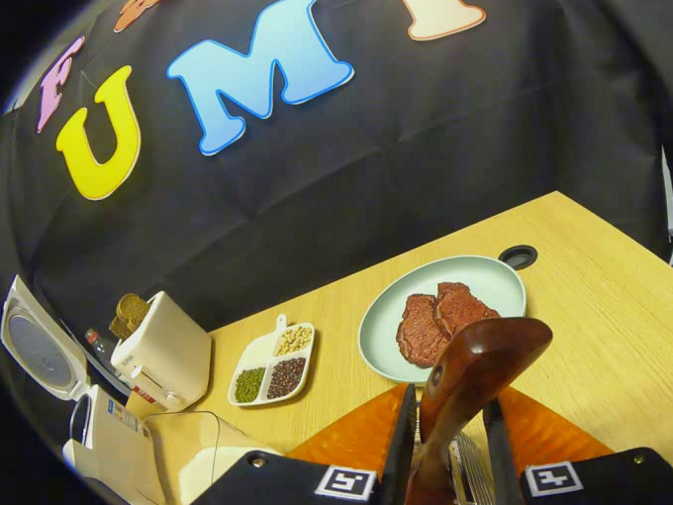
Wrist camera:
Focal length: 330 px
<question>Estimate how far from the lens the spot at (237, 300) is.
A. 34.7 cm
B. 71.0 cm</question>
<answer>B.</answer>
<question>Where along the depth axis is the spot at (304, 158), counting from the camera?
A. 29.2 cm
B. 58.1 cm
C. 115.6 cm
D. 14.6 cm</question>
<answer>B.</answer>
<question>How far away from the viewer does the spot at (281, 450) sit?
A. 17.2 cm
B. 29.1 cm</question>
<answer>B.</answer>
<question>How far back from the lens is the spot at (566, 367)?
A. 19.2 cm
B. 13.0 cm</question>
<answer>A.</answer>
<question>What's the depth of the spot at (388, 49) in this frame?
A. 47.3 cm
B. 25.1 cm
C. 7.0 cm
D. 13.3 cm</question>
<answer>A.</answer>
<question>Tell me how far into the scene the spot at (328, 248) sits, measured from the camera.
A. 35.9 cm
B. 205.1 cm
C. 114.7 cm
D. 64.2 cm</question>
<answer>D.</answer>
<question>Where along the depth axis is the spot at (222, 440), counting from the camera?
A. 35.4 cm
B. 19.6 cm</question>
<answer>B.</answer>
